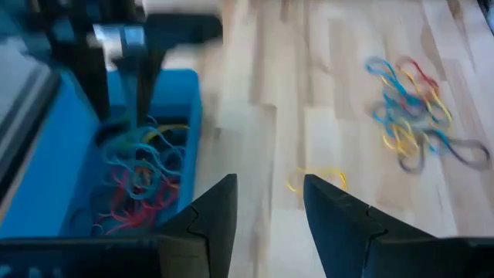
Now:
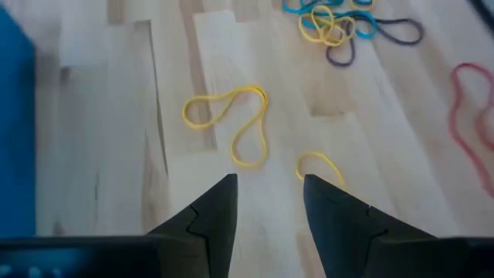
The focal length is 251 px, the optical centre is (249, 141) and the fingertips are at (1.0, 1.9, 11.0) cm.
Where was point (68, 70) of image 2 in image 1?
[219, 131]
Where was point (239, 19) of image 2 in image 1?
[338, 117]
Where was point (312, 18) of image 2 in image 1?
[394, 128]
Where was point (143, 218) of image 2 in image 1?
[250, 245]
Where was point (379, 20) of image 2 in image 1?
[450, 139]
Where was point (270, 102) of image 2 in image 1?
[347, 185]
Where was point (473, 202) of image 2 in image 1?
out of view
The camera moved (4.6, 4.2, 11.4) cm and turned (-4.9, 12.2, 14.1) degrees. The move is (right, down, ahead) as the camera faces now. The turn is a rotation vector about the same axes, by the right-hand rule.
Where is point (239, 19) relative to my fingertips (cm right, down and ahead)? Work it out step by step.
In image 1: (338, 117)
Lens distortion: small
Without the rotation = (338, 117) rotated by (4.9, -12.2, -14.1) degrees = (272, 83)
Parallax in y = 83 − 19 = 64 px
Pixels from centre = 83 − 141 = -58 px
Depth = (focal length × move down − pixels from centre × move ahead) / parallax = (251 × 4.2 − (-58) × 11.4) / 64 = (1054.2 − (-661.2)) / 64 = 1715.4 / 64 = 26.8 cm
Right of the camera = (x − centre x) × depth / focal length = (239 − 249) × 26.8 / 251 = -1.1 cm
Down from the camera = (y − centre y) × depth / focal length = (19 − 141) × 26.8 / 251 = -13.0 cm
Offset = (right, down, depth) − fingertips = (-1.1, -13.0, 26.8) − (1.0, 1.9, 11.0) = (-2.1, -14.9, 15.8) cm
If I closed now, would that point be between the fingertips? no
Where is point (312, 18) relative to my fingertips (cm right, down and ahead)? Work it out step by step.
In image 1: (394, 128)
Lens distortion: small
Without the rotation = (394, 128) rotated by (4.9, -12.2, -14.1) degrees = (322, 82)
Parallax in y = 82 − 18 = 64 px
Pixels from centre = 82 − 141 = -59 px
Depth = (focal length × move down − pixels from centre × move ahead) / parallax = (251 × 4.2 − (-59) × 11.4) / 64 = (1054.2 − (-672.6)) / 64 = 1726.8 / 64 = 27.0 cm
Right of the camera ≈ 6.9 cm
Down from the camera ≈ -13.3 cm
Offset = (right, down, depth) − fingertips = (6.9, -13.3, 27.0) − (1.0, 1.9, 11.0) = (5.9, -15.2, 16.0) cm
If I closed now, would that point be between the fingertips? no
